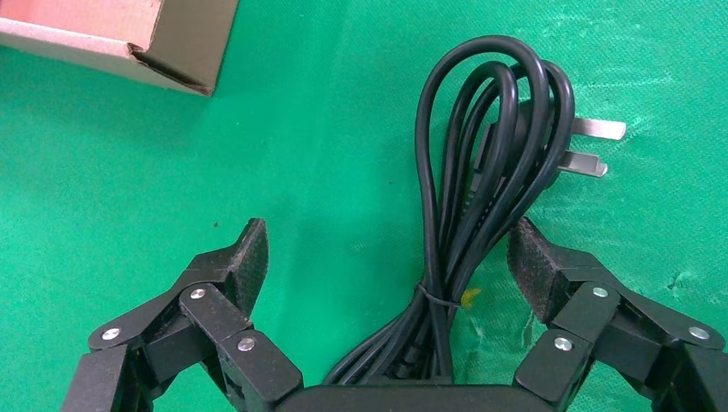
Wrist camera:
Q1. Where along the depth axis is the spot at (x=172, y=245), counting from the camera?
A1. about 0.236 m

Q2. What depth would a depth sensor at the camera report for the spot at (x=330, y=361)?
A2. about 0.206 m

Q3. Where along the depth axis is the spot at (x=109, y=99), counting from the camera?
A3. about 0.251 m

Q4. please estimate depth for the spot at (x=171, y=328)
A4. about 0.100 m

